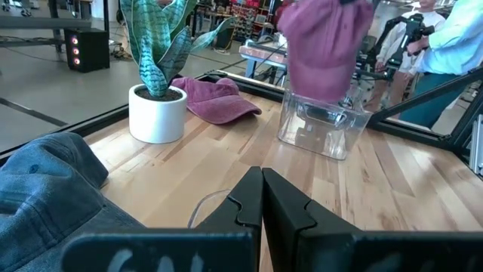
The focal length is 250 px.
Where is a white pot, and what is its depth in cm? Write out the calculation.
Pixel: (157, 113)
Edges: (128, 112), (185, 116)
Size in the image = √((185 − 128)² + (116 − 112)²) = 57 px
Real size ≈ 9.5 cm
Distance = focal length × real size / size in the image = 250 × 9.5 / 57 = 41.7 cm
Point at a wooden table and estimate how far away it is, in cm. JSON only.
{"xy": [392, 197], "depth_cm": 41.3}
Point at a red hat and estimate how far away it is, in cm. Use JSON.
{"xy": [215, 98], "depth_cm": 56.7}
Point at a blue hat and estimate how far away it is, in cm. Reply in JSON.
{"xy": [56, 192], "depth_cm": 20.6}
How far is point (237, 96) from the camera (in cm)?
58.9
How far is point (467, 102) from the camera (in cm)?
65.2
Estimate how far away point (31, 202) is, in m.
0.194
